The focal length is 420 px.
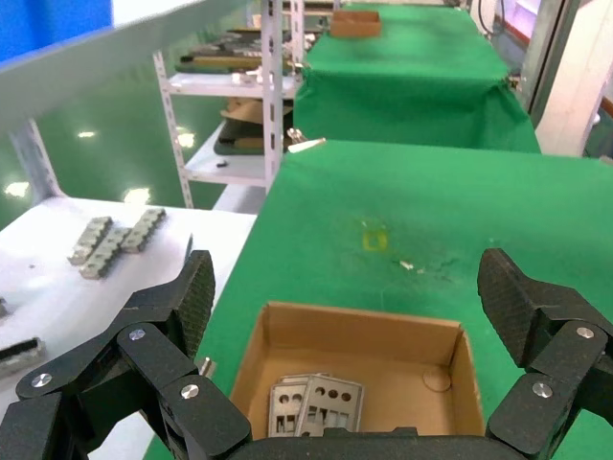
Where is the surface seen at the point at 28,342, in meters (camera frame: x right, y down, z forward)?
(-0.347, 0.141, 0.523)

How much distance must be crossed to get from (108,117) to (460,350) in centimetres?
284.0

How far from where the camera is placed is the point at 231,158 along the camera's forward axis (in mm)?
1661

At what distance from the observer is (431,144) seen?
1.260 metres

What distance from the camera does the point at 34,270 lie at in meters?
0.660

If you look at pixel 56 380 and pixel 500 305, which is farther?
pixel 500 305

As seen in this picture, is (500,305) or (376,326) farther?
(376,326)

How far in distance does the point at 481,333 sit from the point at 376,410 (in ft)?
0.471

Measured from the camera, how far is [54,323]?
1.890 ft

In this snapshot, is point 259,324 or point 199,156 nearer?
point 259,324

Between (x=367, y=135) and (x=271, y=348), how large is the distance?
0.979 metres

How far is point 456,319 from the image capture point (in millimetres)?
430

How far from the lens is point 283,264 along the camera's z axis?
0.497 metres

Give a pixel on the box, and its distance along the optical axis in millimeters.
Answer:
(359,330), 375 millimeters

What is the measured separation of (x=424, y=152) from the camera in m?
0.730

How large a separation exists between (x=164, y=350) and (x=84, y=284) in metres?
0.615

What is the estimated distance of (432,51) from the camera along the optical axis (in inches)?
52.63

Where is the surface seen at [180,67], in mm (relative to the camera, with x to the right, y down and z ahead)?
(-426, -551, 1425)
